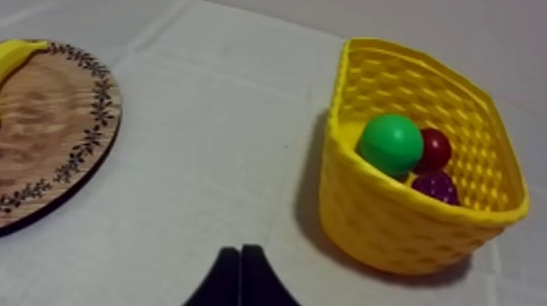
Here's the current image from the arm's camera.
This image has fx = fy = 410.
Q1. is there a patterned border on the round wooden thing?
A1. Yes, a dark leafy pattern runs around its rim.

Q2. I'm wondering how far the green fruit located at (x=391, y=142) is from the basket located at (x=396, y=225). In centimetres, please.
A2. 12.3

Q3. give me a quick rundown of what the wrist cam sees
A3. A light-coloured surface holds a yellow basket on the right, with a green ball-like item, a dark red one and a purple one inside. On the left, a round wooden board with a dark leafy border is partly out of frame and has something yellow and banana-like on it. The dark gripper tips show at the bottom edge.

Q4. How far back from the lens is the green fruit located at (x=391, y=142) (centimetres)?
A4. 37.0

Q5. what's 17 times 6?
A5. 102

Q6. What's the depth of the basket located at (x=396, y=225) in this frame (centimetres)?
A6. 26.5

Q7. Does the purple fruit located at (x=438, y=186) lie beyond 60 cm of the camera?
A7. No.

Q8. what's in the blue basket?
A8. The basket is actually yellow, and it holds round green, red and purple items.

